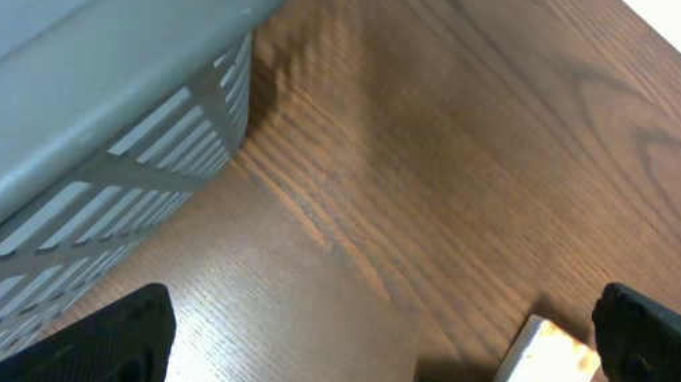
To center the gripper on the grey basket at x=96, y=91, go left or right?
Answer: left
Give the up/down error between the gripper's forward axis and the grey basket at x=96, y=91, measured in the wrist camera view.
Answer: up by 4.8 cm
